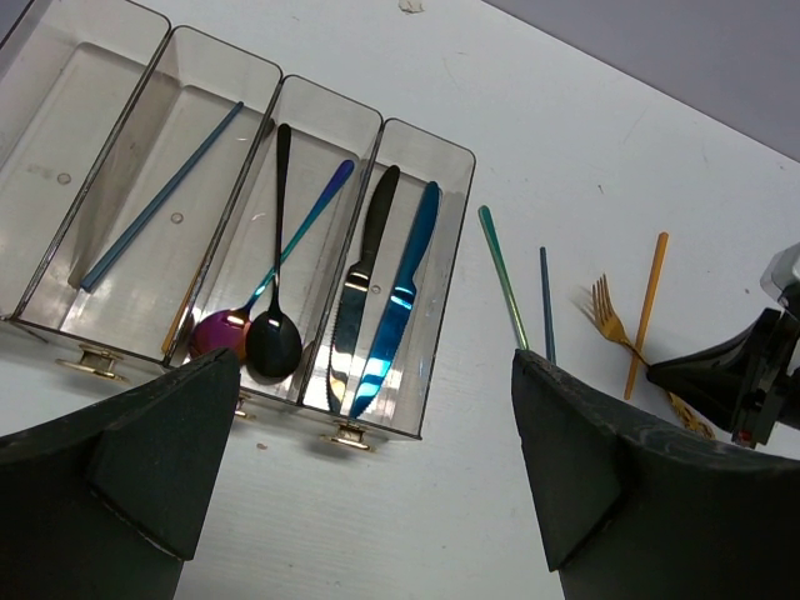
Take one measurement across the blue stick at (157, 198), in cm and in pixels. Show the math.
Actual size: about 18.3 cm
Edges: (83, 289), (235, 104)
Apparent size = sqrt((235 - 83)^2 + (289 - 104)^2) = 239 px
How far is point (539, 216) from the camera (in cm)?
46.6
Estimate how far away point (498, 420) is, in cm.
39.7
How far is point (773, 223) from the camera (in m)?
0.578
